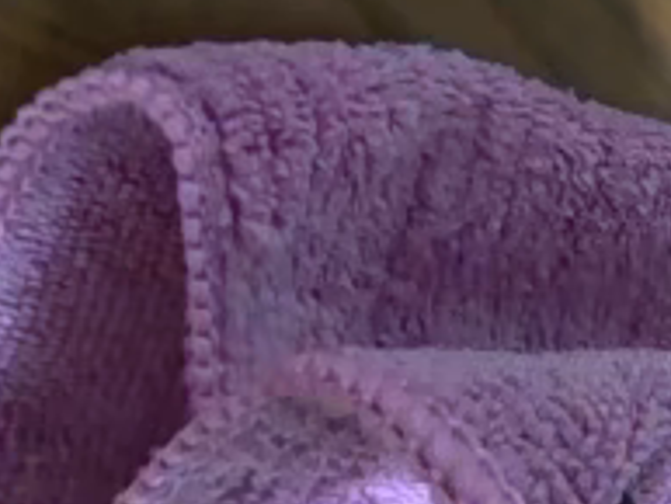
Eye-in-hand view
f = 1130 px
Question: How much distance separates the camera from the spot at (64, 457) (inches)? Use a full sentence.
Answer: The spot at (64, 457) sits 5.3 inches from the camera.

Question: Give me the depth of the spot at (478, 321). Use inches. Use a full sentence.
Answer: The spot at (478, 321) lies at roughly 6.2 inches from the camera.

Question: How far is the spot at (613, 12) from me, looking through this camera (inches)? Use a full sentence.
Answer: In camera coordinates, the spot at (613, 12) has a depth of 6.4 inches.

Question: Range to the spot at (5, 119) (inches)? Use a full sentence.
Answer: The depth at the spot at (5, 119) is 4.8 inches.

Question: Give the 3D distance separating the spot at (495, 43) and the spot at (112, 460). Use inches. Use a full sentence.
Answer: Measured in 3D, the distance from the spot at (495, 43) to the spot at (112, 460) is 2.8 inches.

Question: Estimate the distance that separates the spot at (64, 457) and the spot at (5, 119). Use inches. Use a full sentence.
Answer: Measured point to point, the spot at (64, 457) and the spot at (5, 119) are 1.5 inches apart.

Question: Could you tell me how far apart the spot at (130, 272) and the spot at (613, 12) really are (inches)? Use a full sentence.
Answer: The spot at (130, 272) and the spot at (613, 12) sit about 3.2 inches from each other.

